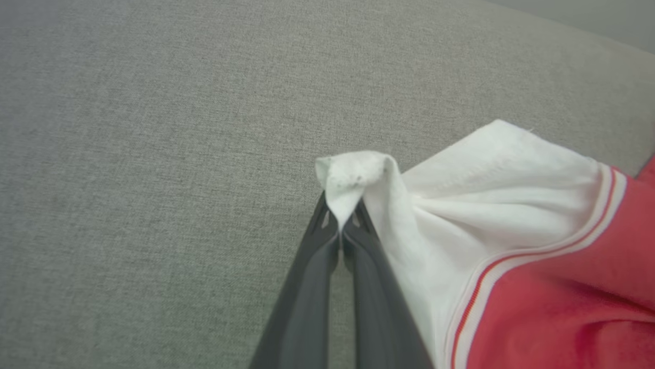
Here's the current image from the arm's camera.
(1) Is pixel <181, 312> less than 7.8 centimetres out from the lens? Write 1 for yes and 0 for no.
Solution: 0
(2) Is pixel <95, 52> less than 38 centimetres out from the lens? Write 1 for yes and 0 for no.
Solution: 1
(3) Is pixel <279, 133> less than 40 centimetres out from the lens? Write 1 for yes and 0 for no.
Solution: 1
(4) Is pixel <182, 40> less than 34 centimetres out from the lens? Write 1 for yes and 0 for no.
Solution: 1
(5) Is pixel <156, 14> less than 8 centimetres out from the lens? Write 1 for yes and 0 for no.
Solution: 0
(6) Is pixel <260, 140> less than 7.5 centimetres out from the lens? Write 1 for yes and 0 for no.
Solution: 0
